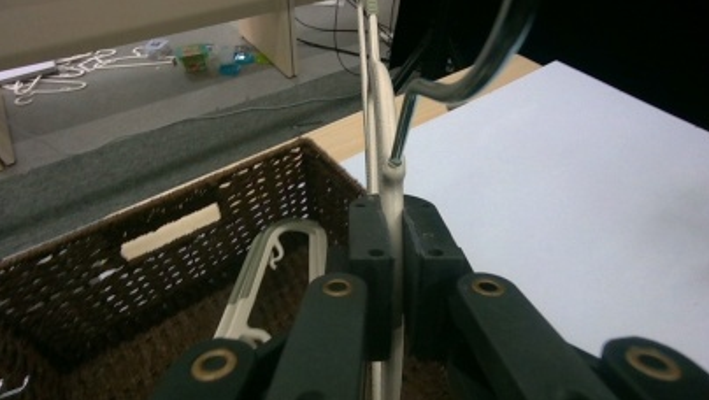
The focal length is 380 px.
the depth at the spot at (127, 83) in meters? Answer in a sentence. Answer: The spot at (127, 83) has a depth from the camera of 1.81 m.
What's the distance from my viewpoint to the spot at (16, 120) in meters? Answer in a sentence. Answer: The spot at (16, 120) has a depth from the camera of 1.59 m.
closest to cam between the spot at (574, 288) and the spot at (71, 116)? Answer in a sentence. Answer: From the camera's viewpoint, the closer of the spot at (574, 288) and the spot at (71, 116) is the spot at (574, 288).
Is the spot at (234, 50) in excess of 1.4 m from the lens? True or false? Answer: True.
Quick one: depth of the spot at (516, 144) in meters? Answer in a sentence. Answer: The distance from the camera to the spot at (516, 144) is 0.54 m.
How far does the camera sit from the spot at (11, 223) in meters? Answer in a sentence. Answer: As far as I can tell, the spot at (11, 223) is 1.23 m from the camera.
